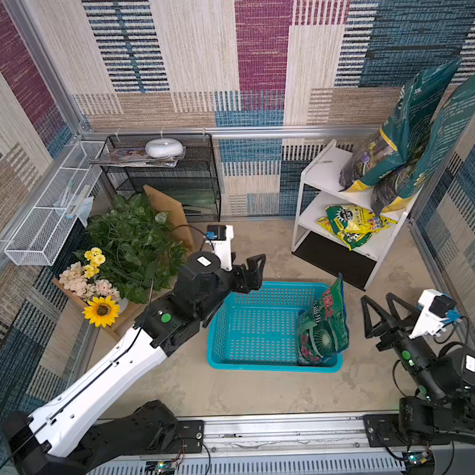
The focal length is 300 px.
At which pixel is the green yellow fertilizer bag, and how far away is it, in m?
(354, 225), 0.898 m
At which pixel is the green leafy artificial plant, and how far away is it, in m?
(135, 241), 0.827 m
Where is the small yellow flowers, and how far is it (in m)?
(95, 256), 0.713 m
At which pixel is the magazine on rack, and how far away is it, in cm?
(135, 156), 91.2 cm
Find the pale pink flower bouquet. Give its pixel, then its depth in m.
(74, 278), 0.758 m
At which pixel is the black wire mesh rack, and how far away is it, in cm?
(192, 181), 112.8 cm
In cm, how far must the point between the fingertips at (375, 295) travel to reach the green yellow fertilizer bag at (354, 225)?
32.4
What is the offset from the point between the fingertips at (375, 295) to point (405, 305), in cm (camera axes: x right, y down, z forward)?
5.8, 1.9, -1.0
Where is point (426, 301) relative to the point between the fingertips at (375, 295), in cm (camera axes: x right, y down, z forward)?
5.1, -0.6, -9.8
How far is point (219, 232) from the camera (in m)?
0.57
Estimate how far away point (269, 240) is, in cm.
115.5
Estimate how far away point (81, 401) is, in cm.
41.0
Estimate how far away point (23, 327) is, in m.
0.73
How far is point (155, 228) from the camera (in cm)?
86.5
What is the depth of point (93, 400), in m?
0.41
